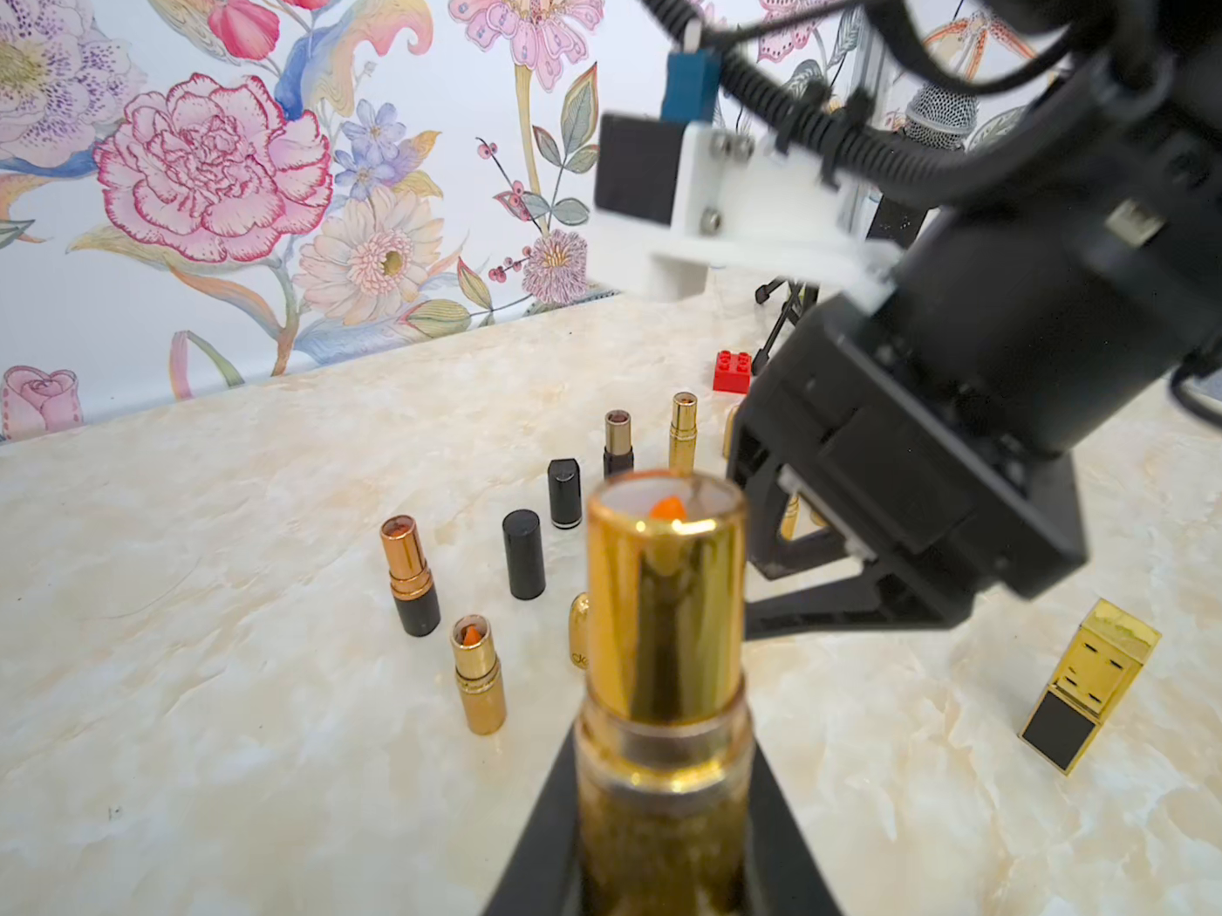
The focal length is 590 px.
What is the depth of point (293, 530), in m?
0.373
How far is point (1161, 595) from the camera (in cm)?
35.6
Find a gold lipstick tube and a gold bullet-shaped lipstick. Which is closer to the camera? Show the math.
Gold lipstick tube: pixel (679, 855), depth ≈ 6.5 cm
Gold bullet-shaped lipstick: pixel (469, 640), depth ≈ 24.8 cm
Depths: 6.5 < 24.8
Closer to the camera: gold lipstick tube
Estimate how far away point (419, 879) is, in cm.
22.6
